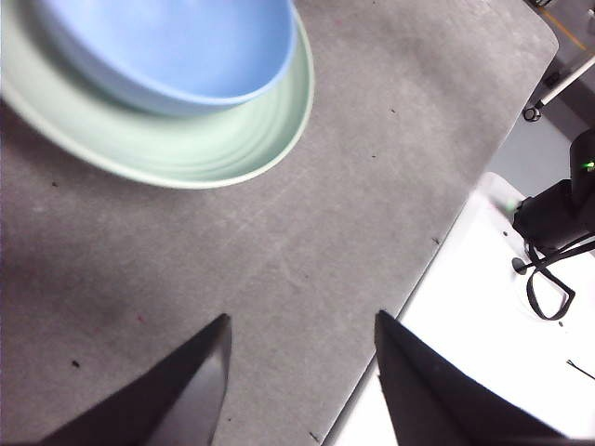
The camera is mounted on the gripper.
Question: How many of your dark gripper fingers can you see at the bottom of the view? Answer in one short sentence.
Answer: I can see two gripper fingers.

Question: How far is the plate @ [215, 150] in front of your fingers, counting only the direction they point? Answer in millimetres. No need to be exact.
Answer: 217 mm

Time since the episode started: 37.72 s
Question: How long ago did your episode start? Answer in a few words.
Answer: 37.72 s ago

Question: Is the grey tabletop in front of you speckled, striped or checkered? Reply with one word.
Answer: Speckled

Question: left/right + up/down from the tool axis to the plate @ [215, 150]
Answer in millimetres. No need to be exact.
Answer: left 69 mm, up 11 mm

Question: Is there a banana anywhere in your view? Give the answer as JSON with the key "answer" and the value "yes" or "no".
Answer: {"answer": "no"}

